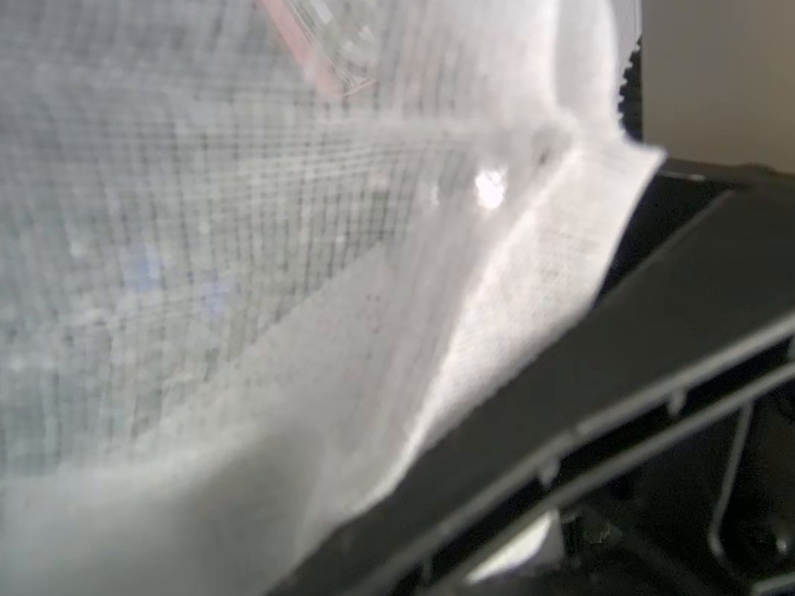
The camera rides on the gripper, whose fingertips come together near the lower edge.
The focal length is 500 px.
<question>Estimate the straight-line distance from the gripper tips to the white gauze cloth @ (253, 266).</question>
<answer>0.071m</answer>
